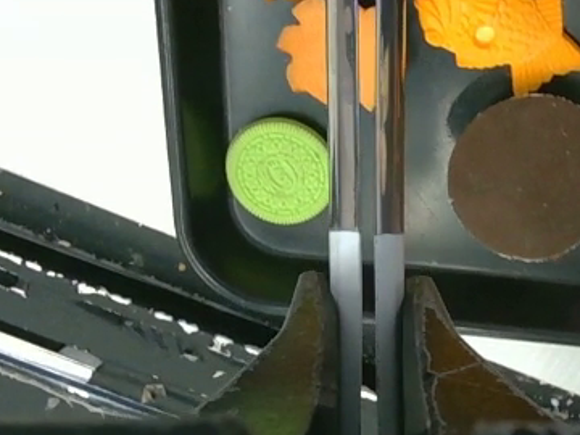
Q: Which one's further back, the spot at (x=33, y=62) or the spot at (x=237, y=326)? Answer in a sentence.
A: My answer is the spot at (x=237, y=326).
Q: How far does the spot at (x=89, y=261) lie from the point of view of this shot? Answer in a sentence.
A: The depth is 342 mm.
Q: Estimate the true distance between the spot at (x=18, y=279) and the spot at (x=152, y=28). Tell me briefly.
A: roughly 143 mm
